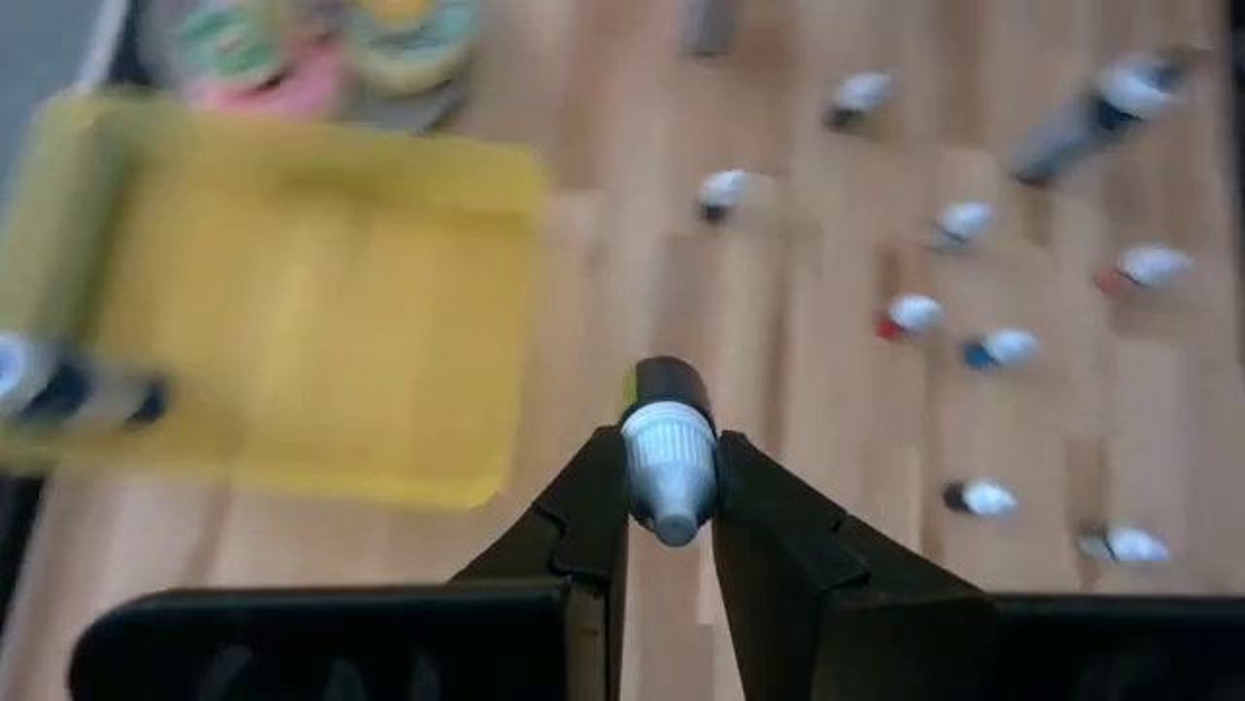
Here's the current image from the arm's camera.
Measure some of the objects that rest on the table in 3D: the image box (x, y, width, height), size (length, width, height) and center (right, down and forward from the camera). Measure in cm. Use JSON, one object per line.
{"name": "grey metal object", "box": [1012, 97, 97, 90], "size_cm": [7.3, 3.2, 6.3], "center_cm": [29.1, -15.3, 40.5]}

